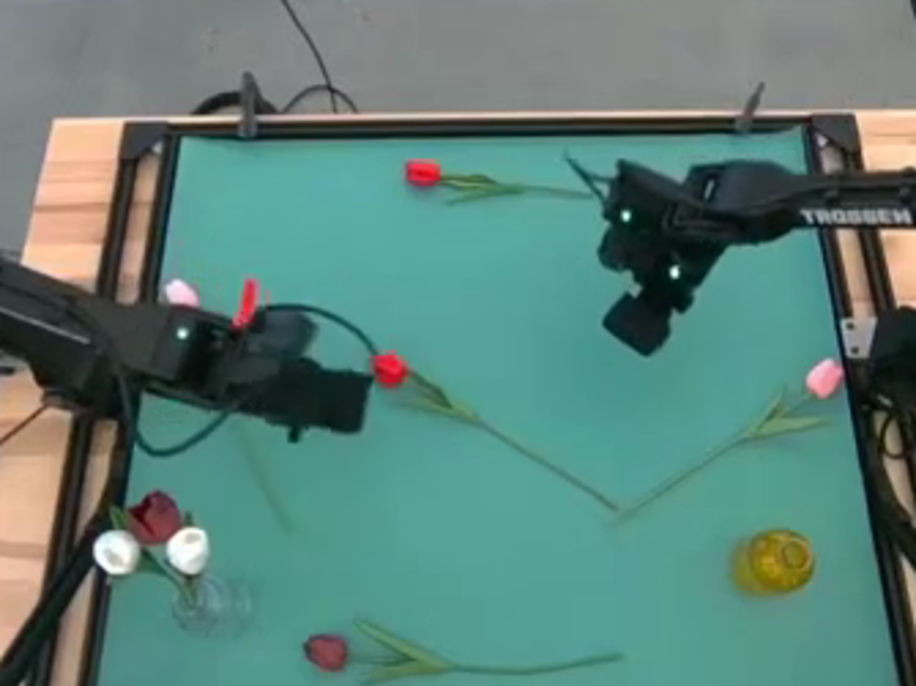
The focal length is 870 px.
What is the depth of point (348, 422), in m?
0.846
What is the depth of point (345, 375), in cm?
85.8
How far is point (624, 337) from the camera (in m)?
0.893
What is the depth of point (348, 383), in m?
0.850
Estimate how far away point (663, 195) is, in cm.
84.9
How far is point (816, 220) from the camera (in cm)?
76.6
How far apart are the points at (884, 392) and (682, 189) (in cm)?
34.0
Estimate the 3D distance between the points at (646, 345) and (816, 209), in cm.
22.3
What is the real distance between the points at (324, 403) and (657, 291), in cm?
36.4
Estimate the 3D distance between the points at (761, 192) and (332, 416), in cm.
45.6
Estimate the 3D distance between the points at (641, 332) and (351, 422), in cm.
30.3
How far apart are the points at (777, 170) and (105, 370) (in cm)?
70.5
